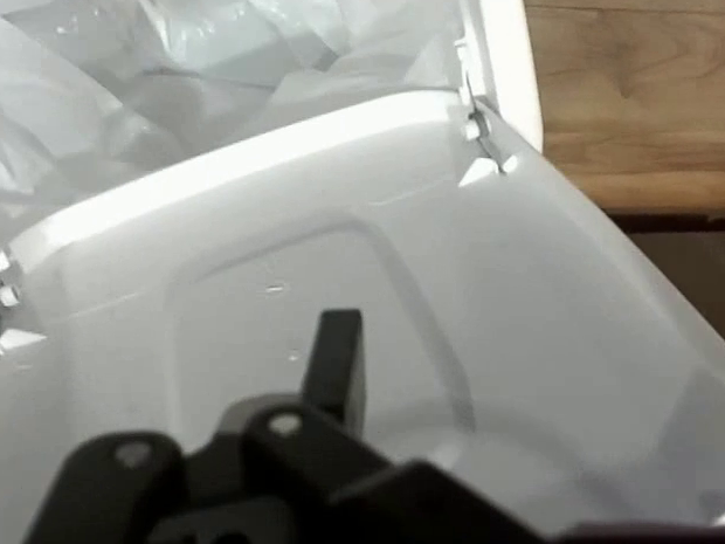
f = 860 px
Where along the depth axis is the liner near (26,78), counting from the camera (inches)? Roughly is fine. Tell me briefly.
Looking through the camera, the liner near (26,78) is about 22 inches away.
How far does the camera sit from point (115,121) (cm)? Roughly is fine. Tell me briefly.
In camera coordinates, point (115,121) has a depth of 60 centimeters.
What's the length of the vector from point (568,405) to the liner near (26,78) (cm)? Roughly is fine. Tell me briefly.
Going straight from point (568,405) to the liner near (26,78) covers 41 centimeters.
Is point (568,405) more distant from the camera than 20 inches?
No
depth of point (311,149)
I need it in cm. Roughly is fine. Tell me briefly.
The distance from the camera to point (311,149) is 48 centimeters.
